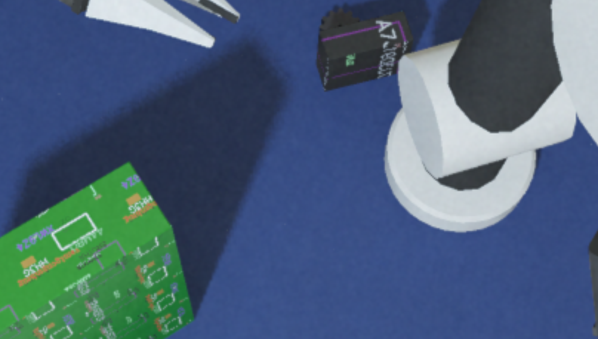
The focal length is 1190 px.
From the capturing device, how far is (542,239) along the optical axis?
3.503 ft

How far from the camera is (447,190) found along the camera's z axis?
41.10 inches

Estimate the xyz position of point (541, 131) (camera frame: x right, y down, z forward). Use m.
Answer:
(0.187, -0.030, 0.919)

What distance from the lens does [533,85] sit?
31.46 inches

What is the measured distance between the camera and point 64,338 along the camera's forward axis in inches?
33.37

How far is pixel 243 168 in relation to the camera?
1.08m

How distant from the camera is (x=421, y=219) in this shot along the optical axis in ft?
3.49

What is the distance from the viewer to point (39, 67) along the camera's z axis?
1.11 meters

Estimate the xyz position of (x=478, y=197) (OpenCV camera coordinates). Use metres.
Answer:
(0.157, 0.025, 1.042)

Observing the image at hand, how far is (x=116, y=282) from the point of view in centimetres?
80.8

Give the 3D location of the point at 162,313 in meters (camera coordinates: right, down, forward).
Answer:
(-0.109, 0.114, 0.948)

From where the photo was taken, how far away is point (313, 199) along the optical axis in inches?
42.31
